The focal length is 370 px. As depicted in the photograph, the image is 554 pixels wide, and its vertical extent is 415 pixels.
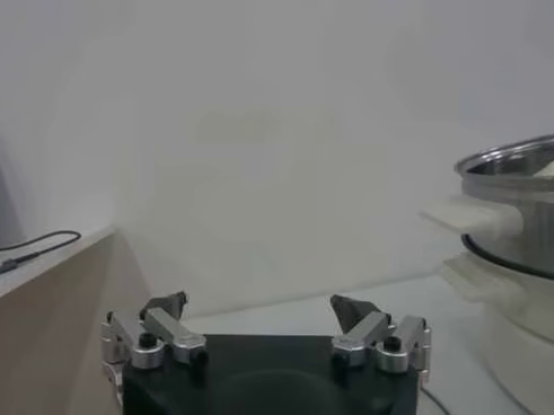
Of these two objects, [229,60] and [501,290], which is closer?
[501,290]

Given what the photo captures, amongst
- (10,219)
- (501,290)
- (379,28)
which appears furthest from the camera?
(10,219)

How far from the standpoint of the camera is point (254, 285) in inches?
26.56

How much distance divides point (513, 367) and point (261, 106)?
0.48 meters

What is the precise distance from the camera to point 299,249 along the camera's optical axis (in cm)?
66.3

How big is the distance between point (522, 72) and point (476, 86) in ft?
0.22

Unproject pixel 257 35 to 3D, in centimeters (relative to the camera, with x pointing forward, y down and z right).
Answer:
(61.4, -28.5, -3.3)

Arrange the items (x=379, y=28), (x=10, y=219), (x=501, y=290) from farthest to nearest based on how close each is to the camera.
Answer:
(x=10, y=219)
(x=379, y=28)
(x=501, y=290)

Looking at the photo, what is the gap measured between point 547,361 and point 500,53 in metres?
0.49

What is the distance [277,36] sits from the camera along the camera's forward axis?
614mm

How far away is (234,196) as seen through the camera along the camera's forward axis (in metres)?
0.65

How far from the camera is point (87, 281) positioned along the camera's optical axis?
682 millimetres

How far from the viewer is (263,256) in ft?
2.19

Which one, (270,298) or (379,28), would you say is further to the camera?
(270,298)

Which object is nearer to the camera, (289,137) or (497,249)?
(497,249)

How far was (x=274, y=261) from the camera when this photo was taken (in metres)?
0.67

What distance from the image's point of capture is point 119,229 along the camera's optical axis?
0.67m

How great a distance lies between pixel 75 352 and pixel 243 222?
17.19 inches

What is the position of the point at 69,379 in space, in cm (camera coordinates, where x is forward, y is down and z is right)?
(71.9, 35.2, -42.5)

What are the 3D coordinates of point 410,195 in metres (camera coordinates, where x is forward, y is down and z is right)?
(0.647, -0.020, 0.223)

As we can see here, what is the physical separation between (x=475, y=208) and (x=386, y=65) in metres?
0.38

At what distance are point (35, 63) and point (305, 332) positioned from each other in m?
0.65

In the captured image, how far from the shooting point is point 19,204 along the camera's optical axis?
66.2cm
